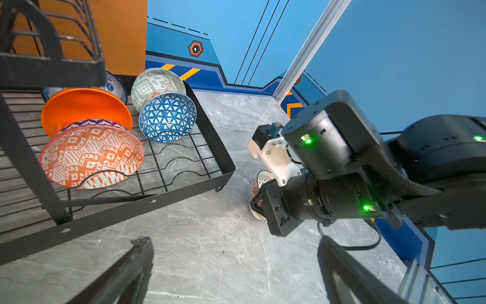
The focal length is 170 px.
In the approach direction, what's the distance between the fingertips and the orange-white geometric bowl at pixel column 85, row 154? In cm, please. approximately 18.5 cm
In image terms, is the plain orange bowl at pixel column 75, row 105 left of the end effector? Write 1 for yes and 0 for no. 1
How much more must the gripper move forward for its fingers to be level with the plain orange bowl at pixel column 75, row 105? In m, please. approximately 0.206 m
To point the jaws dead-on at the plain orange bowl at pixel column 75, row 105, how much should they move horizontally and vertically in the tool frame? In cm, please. left by 24.8 cm, up by 2.7 cm
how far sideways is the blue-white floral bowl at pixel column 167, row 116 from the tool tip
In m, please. left by 0.156 m
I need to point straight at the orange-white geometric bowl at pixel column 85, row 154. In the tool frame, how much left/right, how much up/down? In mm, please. left by 243 mm, down by 43 mm
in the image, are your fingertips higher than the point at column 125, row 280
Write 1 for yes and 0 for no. 1
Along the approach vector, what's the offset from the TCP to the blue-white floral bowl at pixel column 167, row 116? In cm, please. approximately 32.7 cm
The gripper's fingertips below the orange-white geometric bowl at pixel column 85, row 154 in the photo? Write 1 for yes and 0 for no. 1
